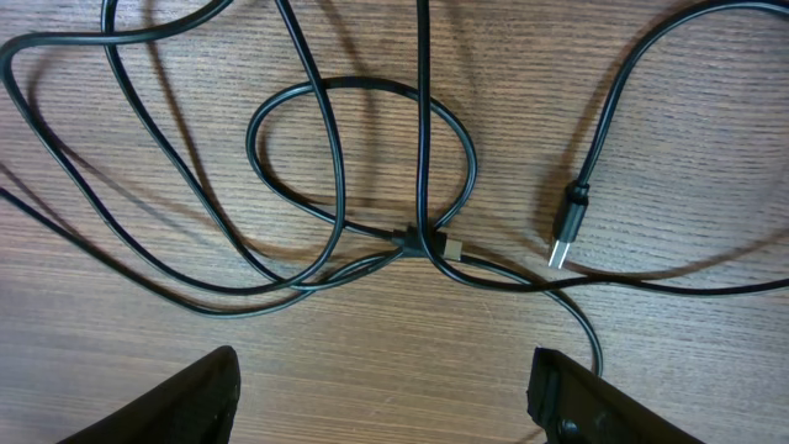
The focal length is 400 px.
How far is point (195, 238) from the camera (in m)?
0.178
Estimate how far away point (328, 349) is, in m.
0.208
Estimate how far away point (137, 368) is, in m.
0.236
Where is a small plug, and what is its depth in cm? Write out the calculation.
Location: (568, 220)
Edge pixels: (551, 267), (580, 185)
Size in pixels = √((580 - 551)² + (267 - 185)²) = 87 px
True size ≈ 3.3 cm
Distance = focal length × true size / size in pixels = 400 × 3.3 / 87 = 15.2 cm
